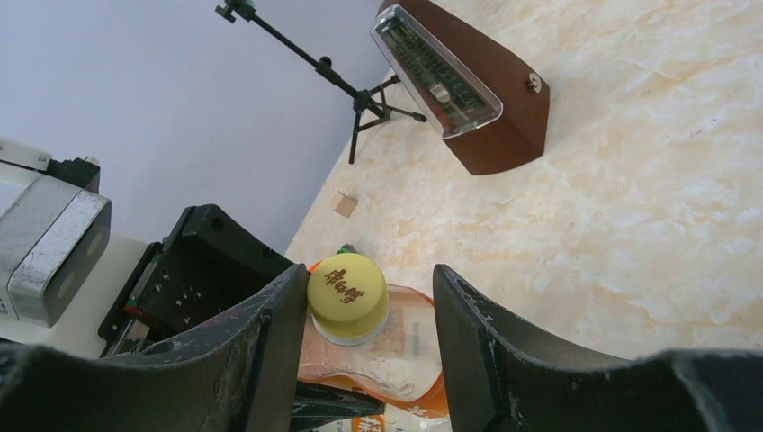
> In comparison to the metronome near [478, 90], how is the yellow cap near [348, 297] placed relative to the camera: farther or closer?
closer
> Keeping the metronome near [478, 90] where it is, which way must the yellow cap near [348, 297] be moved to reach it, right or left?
right
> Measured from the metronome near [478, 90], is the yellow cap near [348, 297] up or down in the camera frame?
down
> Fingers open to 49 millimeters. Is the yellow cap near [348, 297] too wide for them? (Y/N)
N
